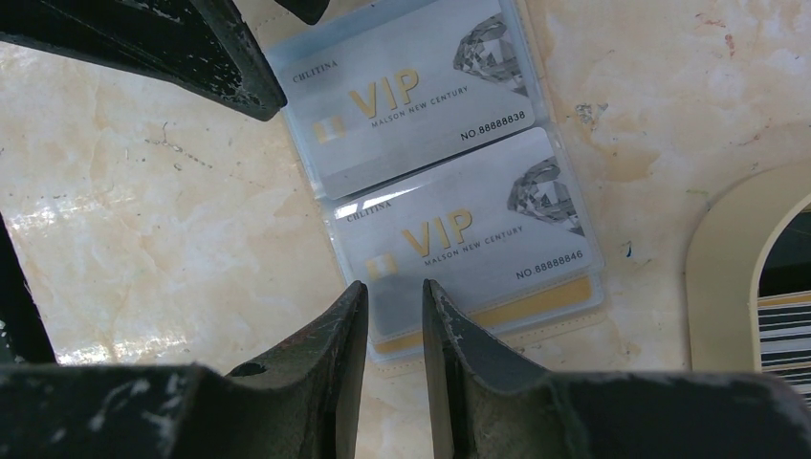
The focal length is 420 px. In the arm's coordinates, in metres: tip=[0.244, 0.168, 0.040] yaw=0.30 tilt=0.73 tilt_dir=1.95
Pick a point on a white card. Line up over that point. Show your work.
White card: at (409, 95)
Where the gripper would land: (397, 281)
Offset right in the image ≈ 0.004 m
Offset up in the image ≈ 0.070 m
Image right, in the arm's axes = (cos(yaw), sin(yaw)) = (cos(0.30), sin(0.30)) = (0.955, 0.296)
Image up, in the arm's axes = (-sin(yaw), cos(yaw)) = (-0.296, 0.955)
Move = offset right × image right + offset up × image up = 0.004 × (0.955, 0.296) + 0.070 × (-0.296, 0.955) = (-0.017, 0.068) m
Target = tip + move = (0.244, 0.168) + (-0.017, 0.068) = (0.227, 0.236) m
Distance to move = √((-0.017)² + 0.068²) = 0.070 m
Already lined up (within 0.02 m)? 0.070 ≥ 0.02, so no
